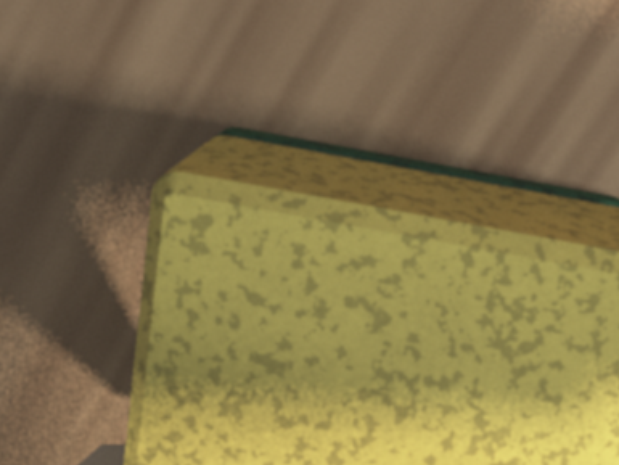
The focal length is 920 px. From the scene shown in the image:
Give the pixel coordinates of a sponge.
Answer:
(380, 383)

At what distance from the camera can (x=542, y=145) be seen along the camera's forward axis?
0.127 metres

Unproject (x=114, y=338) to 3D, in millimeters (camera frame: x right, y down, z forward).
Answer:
(-29, 16, 144)

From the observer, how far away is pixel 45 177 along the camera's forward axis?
0.455ft

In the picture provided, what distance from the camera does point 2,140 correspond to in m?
0.138

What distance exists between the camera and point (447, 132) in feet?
0.420

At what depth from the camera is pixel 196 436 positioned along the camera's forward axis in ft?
0.364

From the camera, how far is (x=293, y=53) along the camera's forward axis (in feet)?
0.421

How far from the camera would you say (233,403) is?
10.9cm

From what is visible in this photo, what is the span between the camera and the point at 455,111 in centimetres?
12.7
